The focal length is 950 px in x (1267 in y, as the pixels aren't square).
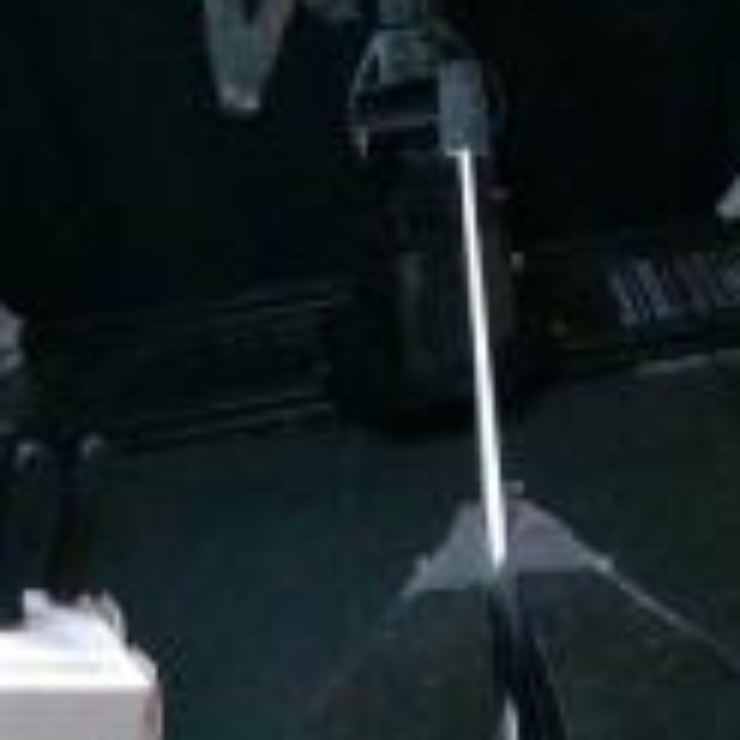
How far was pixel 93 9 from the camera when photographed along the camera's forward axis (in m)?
0.867

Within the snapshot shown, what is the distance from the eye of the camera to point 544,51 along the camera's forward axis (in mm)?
863

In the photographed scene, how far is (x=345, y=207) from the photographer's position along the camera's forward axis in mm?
909

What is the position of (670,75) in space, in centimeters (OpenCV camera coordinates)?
(28.1, -20.7, 86.2)

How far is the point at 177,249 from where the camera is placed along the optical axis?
932mm

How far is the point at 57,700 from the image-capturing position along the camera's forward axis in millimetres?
346

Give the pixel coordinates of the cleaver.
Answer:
(484, 351)

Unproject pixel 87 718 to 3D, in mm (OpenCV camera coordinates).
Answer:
(-102, 96, 354)

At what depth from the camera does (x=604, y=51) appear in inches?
33.80

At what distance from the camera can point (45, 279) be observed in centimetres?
95.0

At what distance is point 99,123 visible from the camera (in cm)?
89.8
